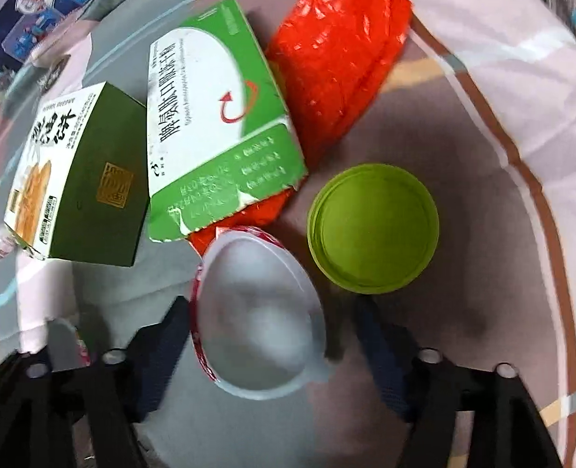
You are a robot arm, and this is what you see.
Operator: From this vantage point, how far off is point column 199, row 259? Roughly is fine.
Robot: Around 146 mm
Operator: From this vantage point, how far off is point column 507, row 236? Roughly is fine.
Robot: Around 104 mm
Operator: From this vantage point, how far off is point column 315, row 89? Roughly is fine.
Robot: Around 138 mm
